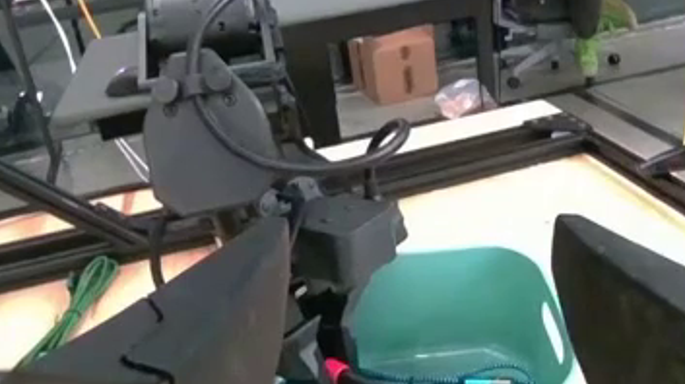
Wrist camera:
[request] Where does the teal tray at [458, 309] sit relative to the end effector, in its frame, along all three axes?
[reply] right 5.1 cm / down 21.6 cm / forward 27.3 cm
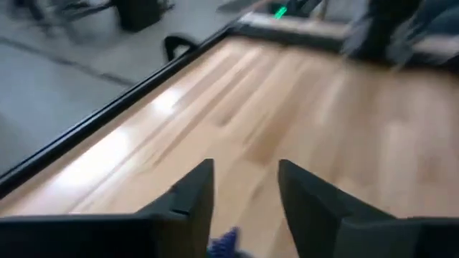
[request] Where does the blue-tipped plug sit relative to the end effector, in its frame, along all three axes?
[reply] left 2.1 cm / down 13.0 cm / forward 8.3 cm
